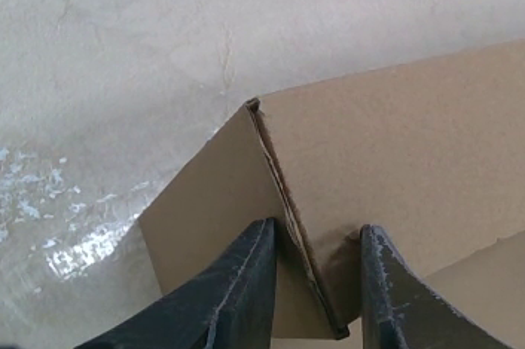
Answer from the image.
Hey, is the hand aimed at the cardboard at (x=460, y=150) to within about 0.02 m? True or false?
false
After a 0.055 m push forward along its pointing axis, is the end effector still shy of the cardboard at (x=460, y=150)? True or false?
false
